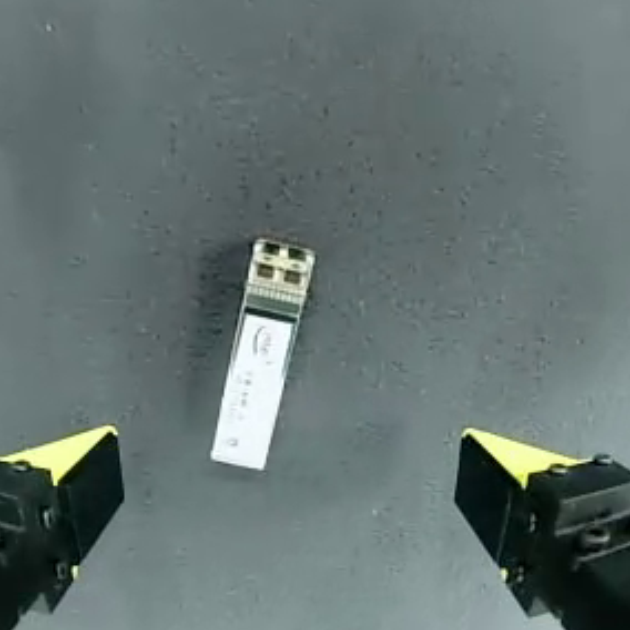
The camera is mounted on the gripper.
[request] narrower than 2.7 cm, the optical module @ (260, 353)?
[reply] Yes
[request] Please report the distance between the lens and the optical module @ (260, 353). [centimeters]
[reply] 11 cm
